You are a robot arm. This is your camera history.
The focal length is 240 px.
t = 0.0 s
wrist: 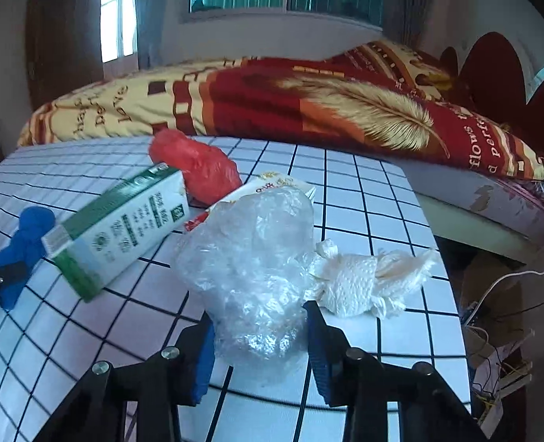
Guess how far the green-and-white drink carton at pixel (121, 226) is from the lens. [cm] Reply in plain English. Roughly 15.8 centimeters.
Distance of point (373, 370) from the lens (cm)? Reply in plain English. It's about 6.2 centimeters away.
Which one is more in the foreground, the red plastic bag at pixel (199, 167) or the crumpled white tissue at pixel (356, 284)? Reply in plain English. It's the crumpled white tissue.
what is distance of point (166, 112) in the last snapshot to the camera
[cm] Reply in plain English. 40.8 centimeters.
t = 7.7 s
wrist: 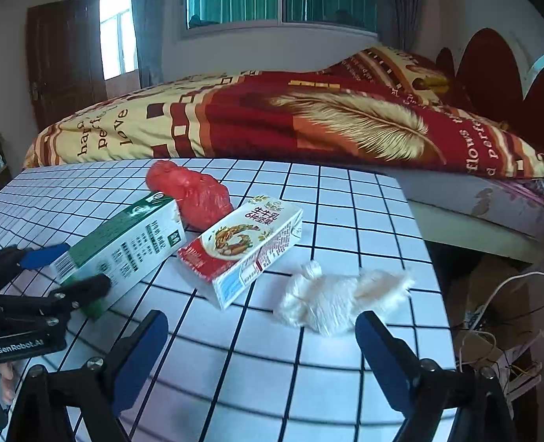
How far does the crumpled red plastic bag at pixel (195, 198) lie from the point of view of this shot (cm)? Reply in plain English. Around 21.3 centimeters.
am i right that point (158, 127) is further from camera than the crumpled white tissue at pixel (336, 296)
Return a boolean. True
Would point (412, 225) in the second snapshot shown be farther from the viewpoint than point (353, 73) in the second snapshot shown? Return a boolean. False
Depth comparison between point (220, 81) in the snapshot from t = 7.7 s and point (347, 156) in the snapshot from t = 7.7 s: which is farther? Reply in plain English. Looks like point (220, 81) in the snapshot from t = 7.7 s.
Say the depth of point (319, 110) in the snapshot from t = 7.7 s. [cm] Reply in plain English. Looks like 39.9 centimeters.
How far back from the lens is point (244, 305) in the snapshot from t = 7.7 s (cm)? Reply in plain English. Roughly 17.8 centimeters from the viewpoint.
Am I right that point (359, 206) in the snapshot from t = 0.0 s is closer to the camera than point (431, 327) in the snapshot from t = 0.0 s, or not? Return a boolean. False
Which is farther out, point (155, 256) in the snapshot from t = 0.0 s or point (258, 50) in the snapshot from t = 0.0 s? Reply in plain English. Point (258, 50) in the snapshot from t = 0.0 s is further.
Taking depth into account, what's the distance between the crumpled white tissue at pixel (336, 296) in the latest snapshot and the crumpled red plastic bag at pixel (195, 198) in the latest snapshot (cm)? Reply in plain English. About 14.8 centimeters.
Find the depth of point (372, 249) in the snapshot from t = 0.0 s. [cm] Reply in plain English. Approximately 20.3 centimeters.
